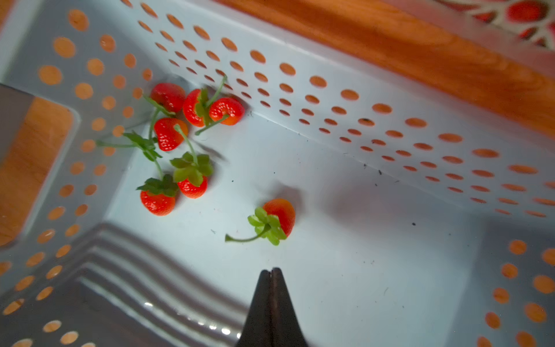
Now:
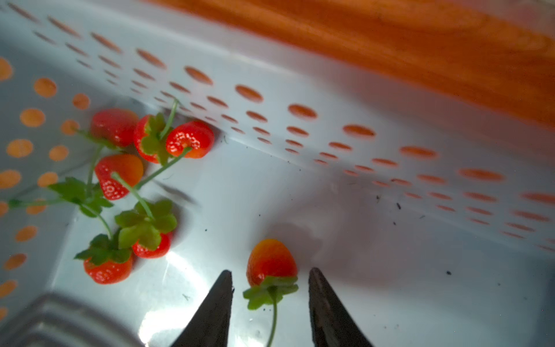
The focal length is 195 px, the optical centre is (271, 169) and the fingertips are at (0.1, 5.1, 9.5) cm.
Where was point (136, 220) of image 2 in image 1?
[185, 164]
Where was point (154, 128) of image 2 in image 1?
[203, 98]
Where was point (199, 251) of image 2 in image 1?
[226, 196]
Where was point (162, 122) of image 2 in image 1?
[206, 95]
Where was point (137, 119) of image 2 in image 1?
[185, 92]
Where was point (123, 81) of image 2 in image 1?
[185, 61]
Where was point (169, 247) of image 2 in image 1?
[205, 190]
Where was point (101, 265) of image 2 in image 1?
[155, 197]
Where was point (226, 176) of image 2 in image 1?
[251, 141]
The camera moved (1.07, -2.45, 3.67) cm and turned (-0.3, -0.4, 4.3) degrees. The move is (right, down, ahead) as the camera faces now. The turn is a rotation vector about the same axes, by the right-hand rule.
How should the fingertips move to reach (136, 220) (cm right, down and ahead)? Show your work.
Same point in image 1: (185, 164)
Lens distortion: small, but non-square pixels can throw off triangulation
Estimated depth ≈ 10.3 cm
Right of the camera ≈ -7.2 cm
Down from the camera ≈ 2.5 cm
From the fingertips = (right, down, depth) - fingertips = (-7.2, 2.5, 10.3) - (0.1, 5.1, 9.5) = (-7.3, -2.6, 0.8) cm
Between the fingers? no
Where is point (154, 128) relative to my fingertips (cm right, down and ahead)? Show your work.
Same point in image 1: (203, 98)
Lens distortion: small
With the camera's turn undone = (203, 98) rotated by (0.3, 0.4, -4.3) degrees = (199, 102)
Parallax in x = 199 - 154 = 45 px
Pixels from centre = 199 - 271 = -72 px
Depth = (focal length × move right - pixels from centre × move ahead) / parallax = (195 × 1.07 - (-72) × 3.67) / 45 = (208.65 - (-264.24)) / 45 = 472.89 / 45 = 10.5 cm
Right of the camera = (x - centre x) × depth / focal length = (154 - 271) × 10.5 / 195 = -6.3 cm
Down from the camera = (y - centre y) × depth / focal length = (128 - 169) × 10.5 / 195 = -2.2 cm
From the fingertips = (right, down, depth) - fingertips = (-6.3, -2.2, 10.5) - (0.1, 5.1, 9.5) = (-6.4, -7.3, 1.0) cm
Between the fingers? no
